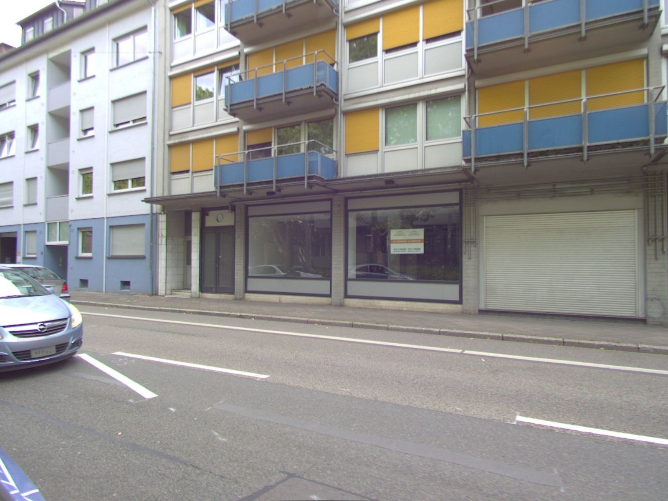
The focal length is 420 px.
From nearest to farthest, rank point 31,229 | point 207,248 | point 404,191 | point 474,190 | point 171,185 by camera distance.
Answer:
point 474,190, point 404,191, point 207,248, point 171,185, point 31,229

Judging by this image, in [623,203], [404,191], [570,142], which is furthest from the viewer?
[404,191]

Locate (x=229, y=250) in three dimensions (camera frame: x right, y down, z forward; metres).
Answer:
(-3.84, 0.01, 15.21)

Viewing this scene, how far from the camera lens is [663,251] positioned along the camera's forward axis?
9308 mm

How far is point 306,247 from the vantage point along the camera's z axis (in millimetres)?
18607

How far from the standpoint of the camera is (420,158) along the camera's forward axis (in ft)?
39.4

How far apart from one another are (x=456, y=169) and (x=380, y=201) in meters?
2.73

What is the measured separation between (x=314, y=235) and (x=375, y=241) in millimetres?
8293

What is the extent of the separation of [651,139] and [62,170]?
24470 millimetres

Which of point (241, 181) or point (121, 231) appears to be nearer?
point (241, 181)

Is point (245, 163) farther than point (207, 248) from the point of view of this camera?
No

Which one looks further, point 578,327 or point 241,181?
point 241,181

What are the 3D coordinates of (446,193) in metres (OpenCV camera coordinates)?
(3.13, -1.55, 11.66)

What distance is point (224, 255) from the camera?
1536 cm

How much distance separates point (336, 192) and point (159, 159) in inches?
333

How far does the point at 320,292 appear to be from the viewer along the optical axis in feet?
44.1

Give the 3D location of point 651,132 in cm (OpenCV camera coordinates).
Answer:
(627, -226, 835)

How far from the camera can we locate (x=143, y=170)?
17580mm

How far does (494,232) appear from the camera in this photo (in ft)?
36.2

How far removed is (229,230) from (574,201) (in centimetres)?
1091

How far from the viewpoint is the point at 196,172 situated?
16137mm

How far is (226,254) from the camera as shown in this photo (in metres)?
15.3

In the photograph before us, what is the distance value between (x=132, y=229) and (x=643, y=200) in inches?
701
